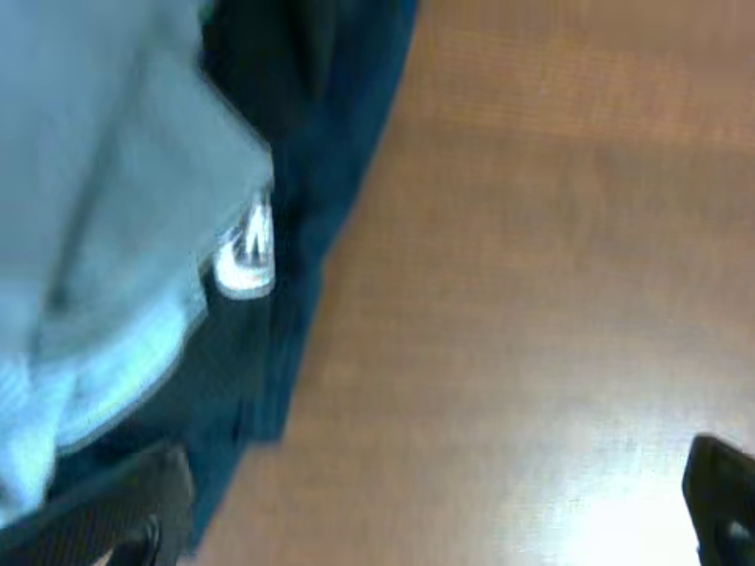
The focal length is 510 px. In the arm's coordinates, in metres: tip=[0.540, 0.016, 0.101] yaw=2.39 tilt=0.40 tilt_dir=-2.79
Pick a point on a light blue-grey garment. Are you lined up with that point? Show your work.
Light blue-grey garment: at (103, 164)
Spot straight below the gripper: (387, 342)
Offset right in the image ≈ -0.063 m
Offset up in the image ≈ 0.055 m
Image right, in the arm's axes = (cos(yaw), sin(yaw)) = (cos(2.39), sin(2.39)) = (-0.731, 0.683)
Image up, in the arm's axes = (-sin(yaw), cos(yaw)) = (-0.683, -0.731)
Move = offset right × image right + offset up × image up = -0.063 × (-0.731, 0.683) + 0.055 × (-0.683, -0.731) = (0.008, -0.083) m
Goal = tip + move = (0.540, 0.016) + (0.008, -0.083) = (0.548, -0.067) m
Length of the move = √(0.008² + (-0.083)²) = 0.083 m
Lined up (within 0.02 m)? 0.083 ≥ 0.02, so no
